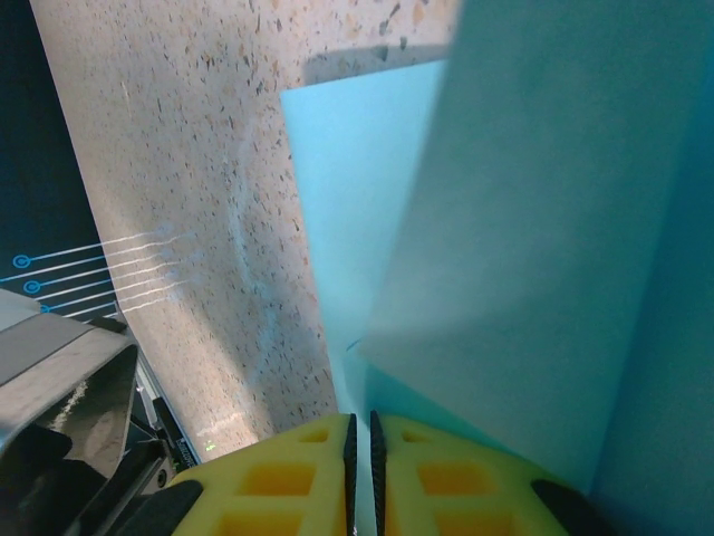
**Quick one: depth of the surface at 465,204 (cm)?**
Approximately 6.3 centimeters.

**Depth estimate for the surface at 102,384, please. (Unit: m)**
Approximately 0.102 meters.

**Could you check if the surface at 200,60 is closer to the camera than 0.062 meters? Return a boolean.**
False

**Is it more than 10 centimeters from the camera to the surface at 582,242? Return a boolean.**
False

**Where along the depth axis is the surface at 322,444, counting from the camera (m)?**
Approximately 0.074 meters.

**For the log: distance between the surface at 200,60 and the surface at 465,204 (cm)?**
Approximately 10.5 centimeters.

